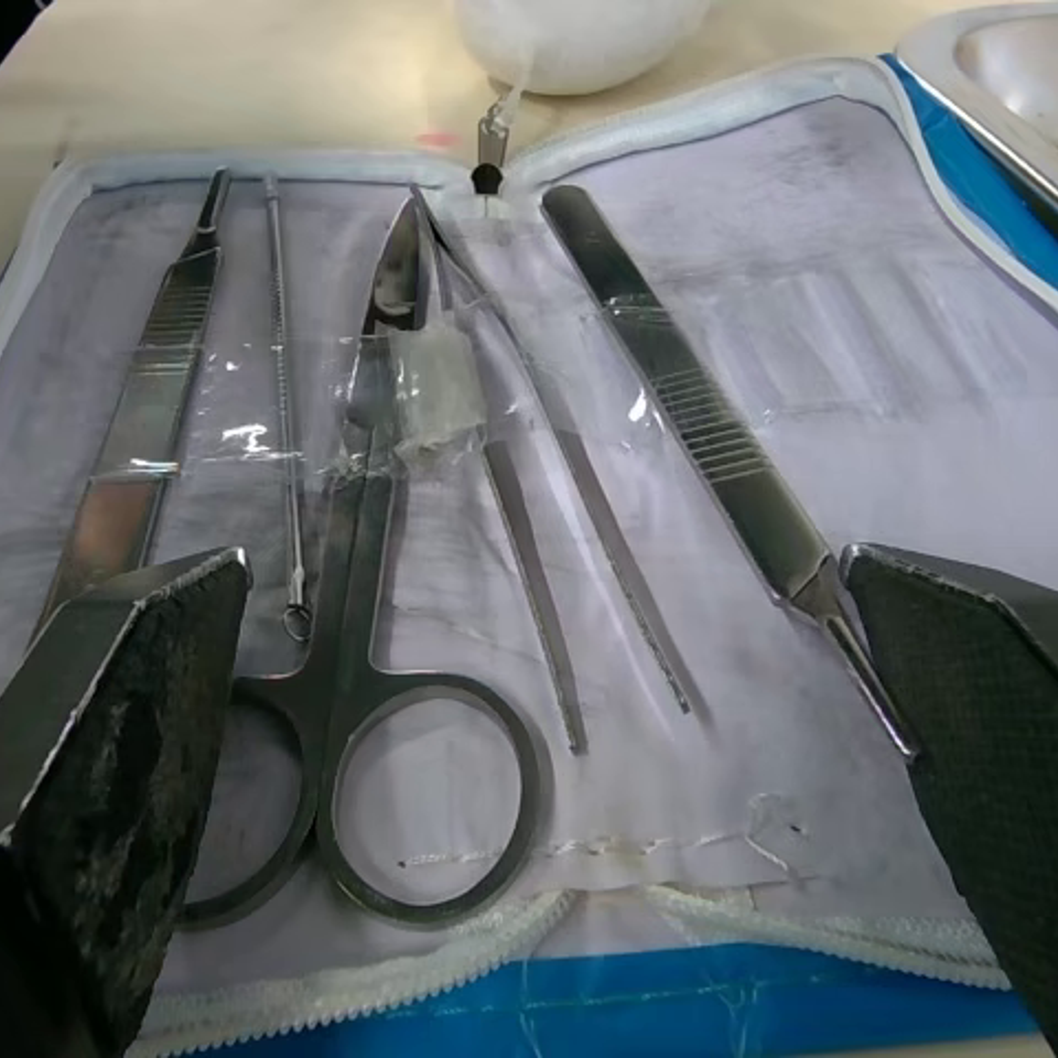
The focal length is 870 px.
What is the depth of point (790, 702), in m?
0.090
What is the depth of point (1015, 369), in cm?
11.4
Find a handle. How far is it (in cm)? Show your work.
Position in the image: (397, 693)
Edge pixels: (387, 915), (474, 682)
Span in pixels = √((474 - 387)² + (915 - 682)²) = 249 px
True span ≈ 2.5 cm
Depth = focal length × true span / span in pixels = 870 × 2.5 / 249 = 8.7 cm
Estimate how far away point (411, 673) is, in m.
0.094
